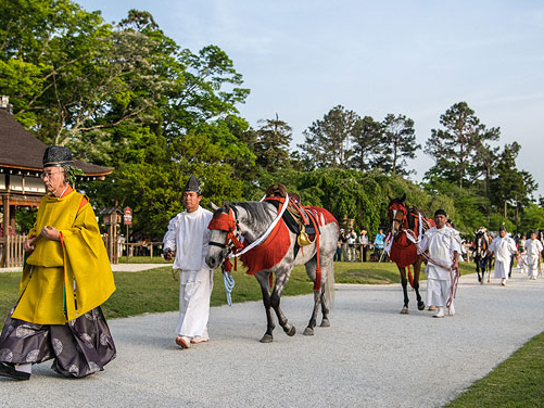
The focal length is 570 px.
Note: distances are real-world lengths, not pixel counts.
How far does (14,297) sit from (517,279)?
1812cm

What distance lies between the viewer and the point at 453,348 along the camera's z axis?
740cm

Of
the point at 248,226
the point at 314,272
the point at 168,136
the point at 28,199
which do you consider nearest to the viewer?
the point at 248,226

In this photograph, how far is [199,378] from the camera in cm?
567

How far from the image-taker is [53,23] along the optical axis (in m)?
31.0

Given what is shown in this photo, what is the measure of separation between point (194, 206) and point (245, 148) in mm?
31619

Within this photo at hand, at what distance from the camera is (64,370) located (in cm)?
550

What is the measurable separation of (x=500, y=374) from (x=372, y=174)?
3141 cm

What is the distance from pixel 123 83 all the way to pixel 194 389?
2967 centimetres

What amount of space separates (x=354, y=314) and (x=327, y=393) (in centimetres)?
583

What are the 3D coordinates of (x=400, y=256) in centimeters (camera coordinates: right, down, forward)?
(267, 110, 1168)

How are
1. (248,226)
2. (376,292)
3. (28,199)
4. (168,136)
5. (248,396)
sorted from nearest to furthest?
(248,396) → (248,226) → (376,292) → (28,199) → (168,136)

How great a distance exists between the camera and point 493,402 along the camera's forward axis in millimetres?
4683

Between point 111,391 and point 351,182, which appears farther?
point 351,182

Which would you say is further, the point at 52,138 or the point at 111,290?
the point at 52,138

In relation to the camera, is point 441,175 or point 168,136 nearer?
point 168,136

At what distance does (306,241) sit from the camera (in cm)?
840

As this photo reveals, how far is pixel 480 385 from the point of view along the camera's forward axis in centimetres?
531

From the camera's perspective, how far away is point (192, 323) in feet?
24.0

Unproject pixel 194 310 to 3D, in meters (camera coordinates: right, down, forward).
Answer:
(-1.00, 1.39, 7.35)

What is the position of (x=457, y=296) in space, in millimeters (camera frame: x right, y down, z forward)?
(4817, 2407, 14478)

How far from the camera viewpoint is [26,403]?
15.6 ft

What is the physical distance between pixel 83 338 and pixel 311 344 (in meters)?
3.17
